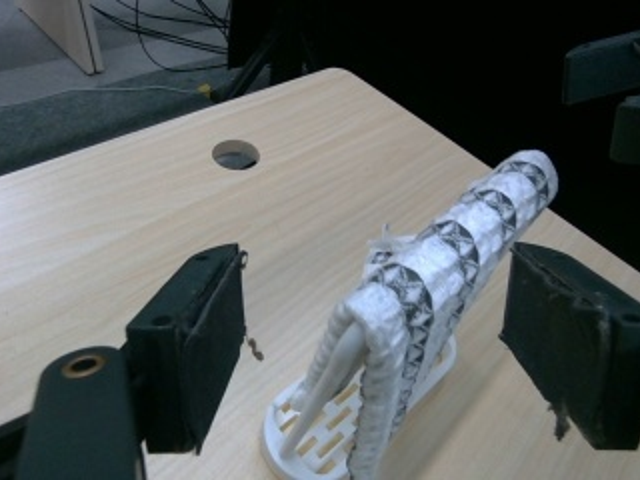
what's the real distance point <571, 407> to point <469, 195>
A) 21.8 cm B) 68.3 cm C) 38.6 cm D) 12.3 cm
D

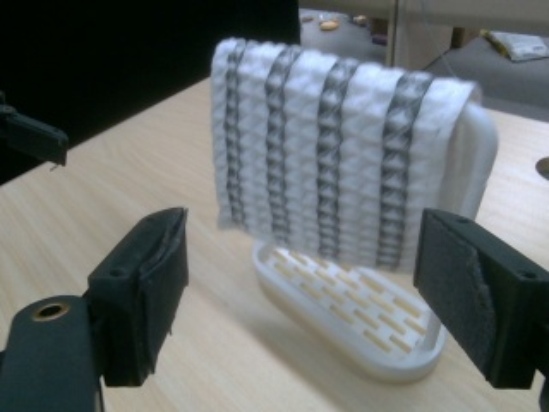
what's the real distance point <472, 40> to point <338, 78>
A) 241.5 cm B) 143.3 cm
A

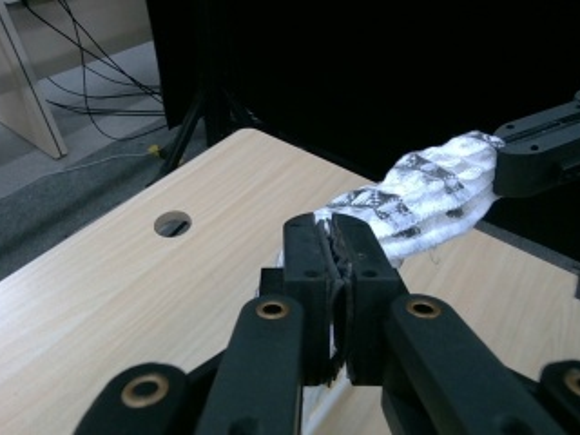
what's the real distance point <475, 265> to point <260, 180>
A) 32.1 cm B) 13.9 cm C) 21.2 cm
A

